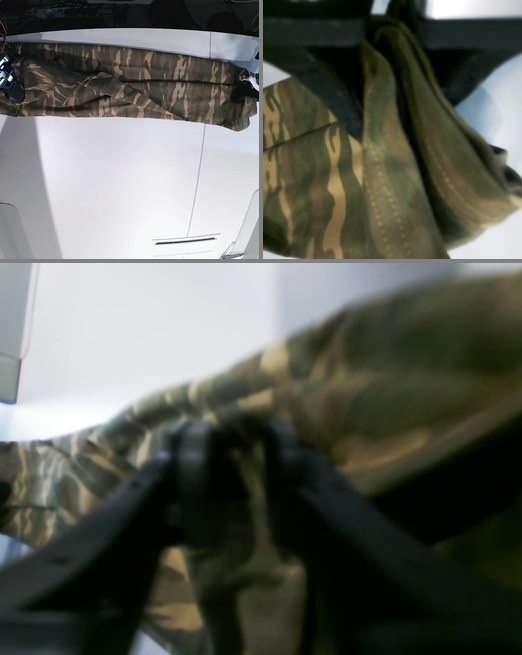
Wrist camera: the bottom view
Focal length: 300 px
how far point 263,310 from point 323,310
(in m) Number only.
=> 0.042
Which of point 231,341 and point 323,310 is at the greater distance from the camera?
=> point 231,341
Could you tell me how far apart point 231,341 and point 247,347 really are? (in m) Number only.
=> 0.016
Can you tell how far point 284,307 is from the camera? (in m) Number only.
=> 0.171
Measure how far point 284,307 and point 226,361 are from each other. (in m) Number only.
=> 0.048
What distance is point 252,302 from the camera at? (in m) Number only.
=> 0.187
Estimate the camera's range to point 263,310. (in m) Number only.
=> 0.180
